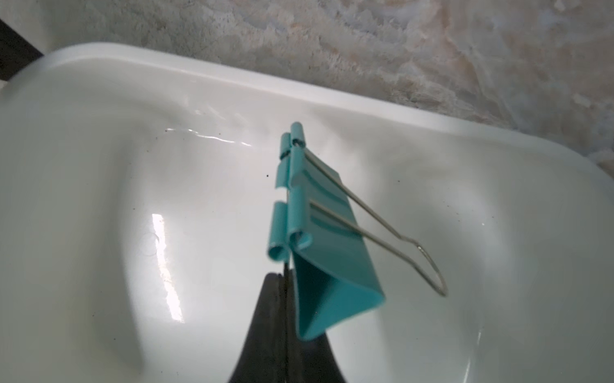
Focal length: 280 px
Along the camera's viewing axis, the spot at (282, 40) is 16.2 cm out.
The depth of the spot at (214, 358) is 15.1 cm.
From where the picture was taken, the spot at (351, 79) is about 16.2 cm away.
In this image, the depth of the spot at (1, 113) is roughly 8.9 cm.
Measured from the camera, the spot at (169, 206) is 15.4 cm away.
